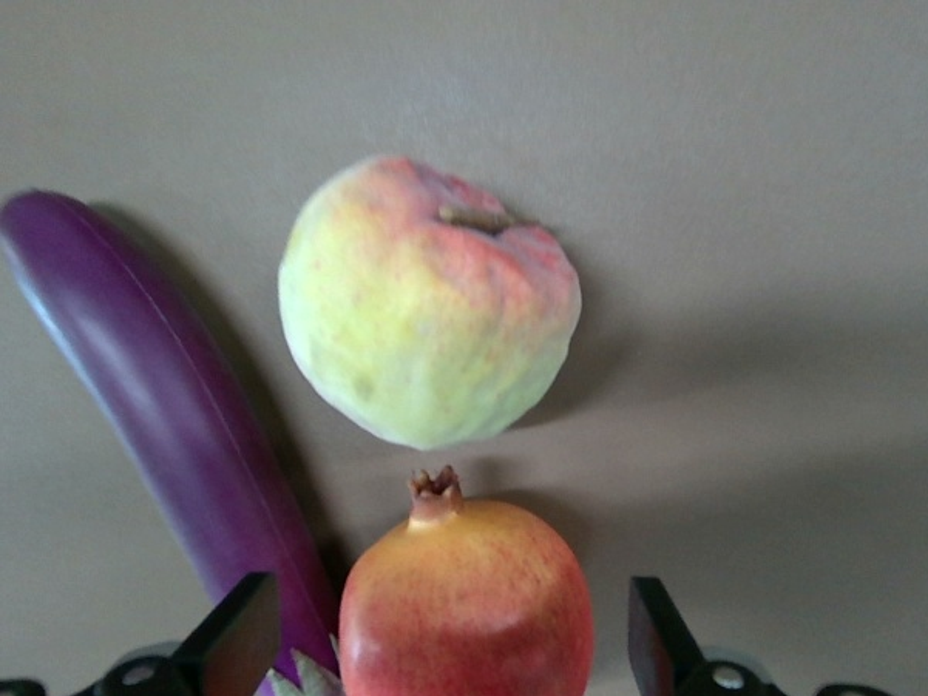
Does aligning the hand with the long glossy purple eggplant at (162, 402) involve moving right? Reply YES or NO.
NO
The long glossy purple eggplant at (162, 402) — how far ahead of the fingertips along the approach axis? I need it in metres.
approximately 0.035 m
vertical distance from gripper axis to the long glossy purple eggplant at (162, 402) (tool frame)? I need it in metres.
0.047 m up
